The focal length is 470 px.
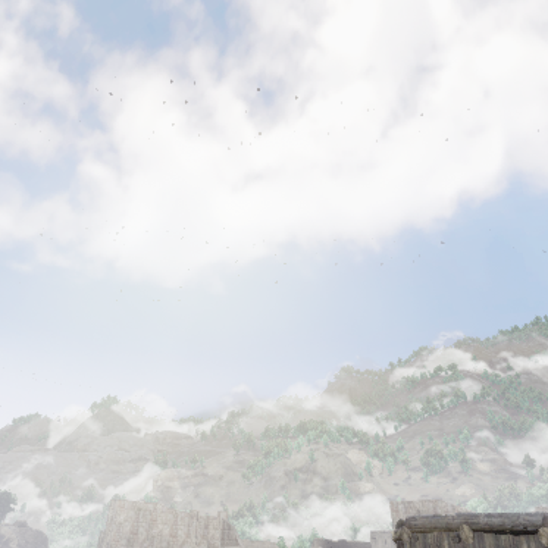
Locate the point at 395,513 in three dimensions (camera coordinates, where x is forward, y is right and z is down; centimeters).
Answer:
(5410, 1188, 2493)

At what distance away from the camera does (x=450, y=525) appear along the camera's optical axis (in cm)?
1551

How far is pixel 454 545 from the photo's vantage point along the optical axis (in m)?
15.3

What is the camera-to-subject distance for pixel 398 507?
54.0 metres

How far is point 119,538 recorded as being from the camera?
66.0m

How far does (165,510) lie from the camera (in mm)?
70523

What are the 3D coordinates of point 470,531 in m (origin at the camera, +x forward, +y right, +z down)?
(15.00, 5.33, 7.25)

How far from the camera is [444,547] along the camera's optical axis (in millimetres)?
15542

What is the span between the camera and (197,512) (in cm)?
8091

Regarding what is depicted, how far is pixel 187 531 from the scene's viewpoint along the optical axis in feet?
232

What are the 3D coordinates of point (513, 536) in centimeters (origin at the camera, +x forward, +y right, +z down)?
(1421, 612, 694)

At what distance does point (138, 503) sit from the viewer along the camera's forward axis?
227ft
